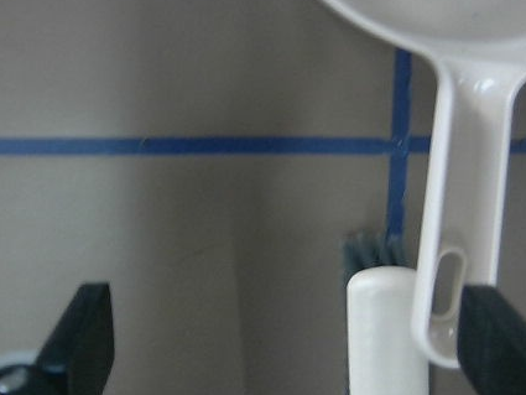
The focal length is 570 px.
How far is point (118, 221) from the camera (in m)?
0.308
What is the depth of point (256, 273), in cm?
31.3
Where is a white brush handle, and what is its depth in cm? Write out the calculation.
Location: (389, 368)
Edge pixels: (349, 368), (427, 366)
Size in the image = √((427 - 349)² + (368 - 366)²) = 78 px
Actual size ≈ 3.6 cm
Depth = focal length × actual size / size in the image = 570 × 3.6 / 78 = 26.3 cm
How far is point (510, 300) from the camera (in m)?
0.320
